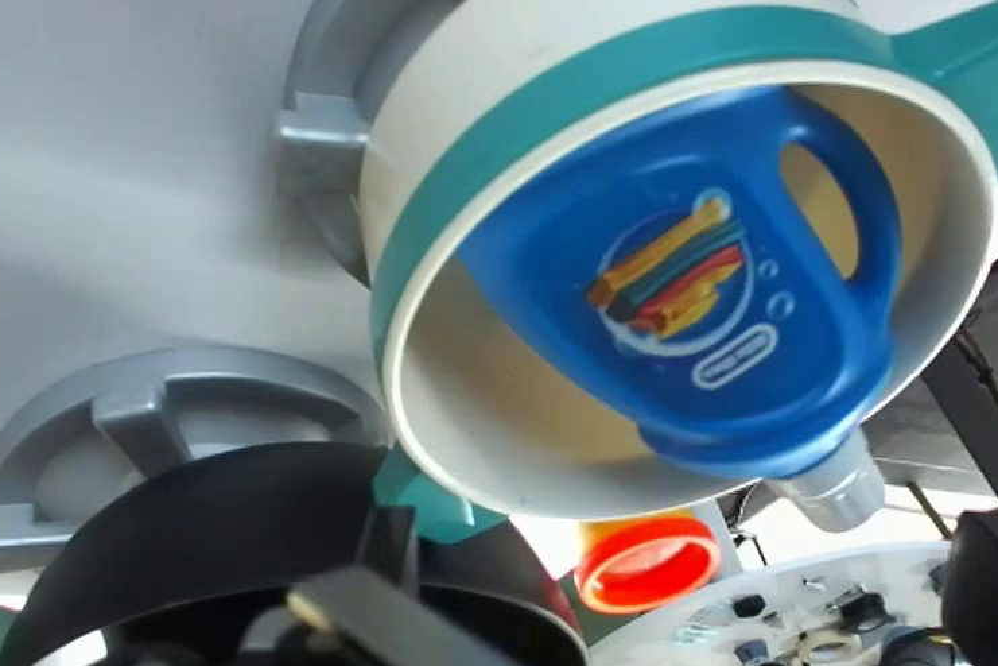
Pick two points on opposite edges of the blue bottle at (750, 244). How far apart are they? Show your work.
Physical size ~ 6.6 cm
Opposite edges: (598, 397), (858, 137)
Size in the image = sqrt((858 - 598)**2 + (397 - 137)**2) = 368 px
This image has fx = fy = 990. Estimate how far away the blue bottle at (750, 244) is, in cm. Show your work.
Distance = focal length * physical size / size in the image = 990 * 6.6 / 368 = 17.8 cm
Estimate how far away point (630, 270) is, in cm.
17.4
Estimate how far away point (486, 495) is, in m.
0.216
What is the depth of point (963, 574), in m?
0.157
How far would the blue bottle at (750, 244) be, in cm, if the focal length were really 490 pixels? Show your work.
Distance = focal length * physical size / size in the image = 490 * 6.6 / 368 = 8.8 cm
